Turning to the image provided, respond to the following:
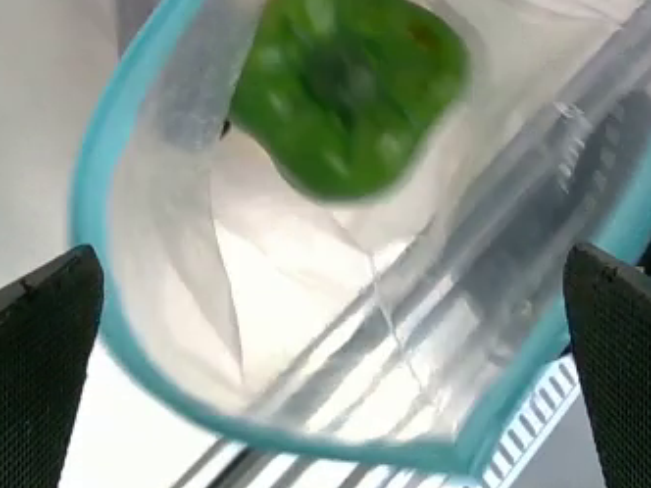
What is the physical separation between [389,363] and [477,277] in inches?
3.02

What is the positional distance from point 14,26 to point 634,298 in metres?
0.316

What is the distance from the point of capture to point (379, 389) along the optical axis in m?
0.434

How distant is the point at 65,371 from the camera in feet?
0.436

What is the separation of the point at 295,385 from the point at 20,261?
0.499ft

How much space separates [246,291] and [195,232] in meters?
0.042

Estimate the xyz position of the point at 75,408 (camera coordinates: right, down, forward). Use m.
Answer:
(-0.045, 0.029, 0.140)

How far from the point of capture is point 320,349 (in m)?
0.418

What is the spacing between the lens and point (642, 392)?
0.114 metres

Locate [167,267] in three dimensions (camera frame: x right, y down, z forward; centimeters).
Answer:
(-7.5, 1.0, 36.6)

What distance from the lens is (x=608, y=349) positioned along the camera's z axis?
0.417ft

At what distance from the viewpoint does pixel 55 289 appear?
127 millimetres

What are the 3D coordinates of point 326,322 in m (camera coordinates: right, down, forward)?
(0.000, 0.040, 0.418)

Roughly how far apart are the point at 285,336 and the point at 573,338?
27.4 cm

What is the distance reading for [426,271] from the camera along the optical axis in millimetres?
444

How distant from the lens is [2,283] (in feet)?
1.130

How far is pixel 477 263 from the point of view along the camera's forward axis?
461 millimetres
